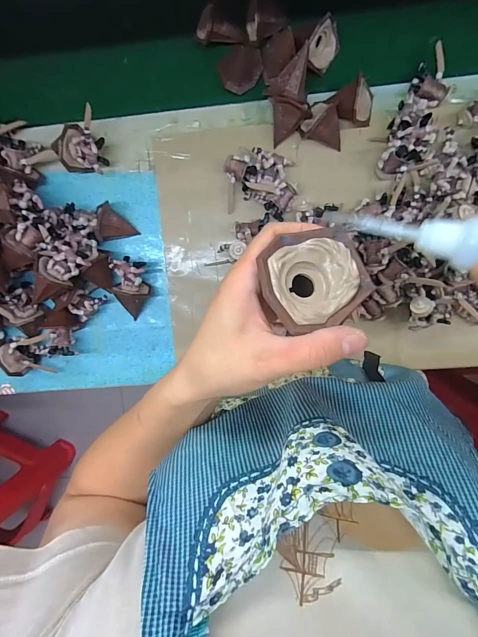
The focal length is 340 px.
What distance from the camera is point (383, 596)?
16.0cm

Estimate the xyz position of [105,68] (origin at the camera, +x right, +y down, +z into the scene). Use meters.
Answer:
(-0.216, -0.405, 0.548)

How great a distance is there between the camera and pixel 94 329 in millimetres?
596

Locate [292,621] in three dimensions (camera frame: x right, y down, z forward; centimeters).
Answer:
(2.4, 13.7, 15.3)

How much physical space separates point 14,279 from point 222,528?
1.819 feet

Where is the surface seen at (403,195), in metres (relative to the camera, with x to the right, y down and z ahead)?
(0.244, -0.183, 0.502)

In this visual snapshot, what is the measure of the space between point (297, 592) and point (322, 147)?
0.546 meters

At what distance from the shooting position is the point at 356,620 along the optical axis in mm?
152

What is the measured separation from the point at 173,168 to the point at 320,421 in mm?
474

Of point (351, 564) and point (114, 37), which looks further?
point (114, 37)

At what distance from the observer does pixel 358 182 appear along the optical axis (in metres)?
0.529

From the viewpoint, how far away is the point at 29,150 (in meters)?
0.519

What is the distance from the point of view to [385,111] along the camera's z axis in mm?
513

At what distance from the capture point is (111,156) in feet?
1.788

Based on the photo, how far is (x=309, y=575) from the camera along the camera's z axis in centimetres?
17.1

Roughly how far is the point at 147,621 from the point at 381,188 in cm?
56.2

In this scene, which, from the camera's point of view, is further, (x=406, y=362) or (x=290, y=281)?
(x=406, y=362)

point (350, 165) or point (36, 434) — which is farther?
point (36, 434)

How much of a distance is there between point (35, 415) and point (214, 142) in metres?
1.539

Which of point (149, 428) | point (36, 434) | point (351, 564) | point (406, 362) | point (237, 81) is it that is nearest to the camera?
point (351, 564)

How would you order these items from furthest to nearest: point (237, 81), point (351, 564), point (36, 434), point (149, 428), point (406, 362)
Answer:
point (36, 434)
point (406, 362)
point (237, 81)
point (149, 428)
point (351, 564)

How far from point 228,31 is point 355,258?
49.6 centimetres

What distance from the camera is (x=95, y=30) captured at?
530 millimetres
